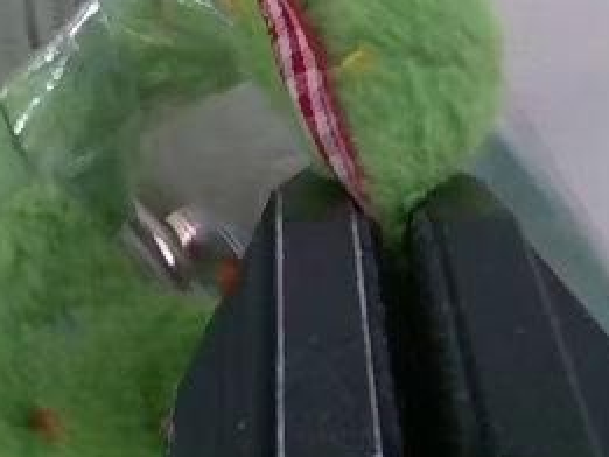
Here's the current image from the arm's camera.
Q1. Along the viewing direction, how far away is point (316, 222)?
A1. 80 mm

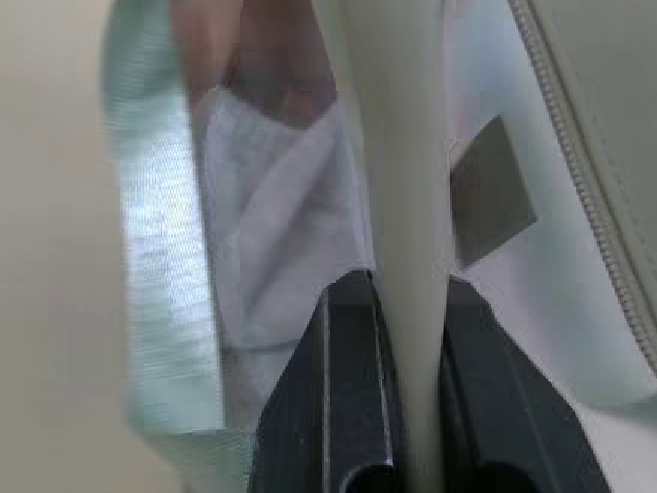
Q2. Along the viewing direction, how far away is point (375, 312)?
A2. 70 mm

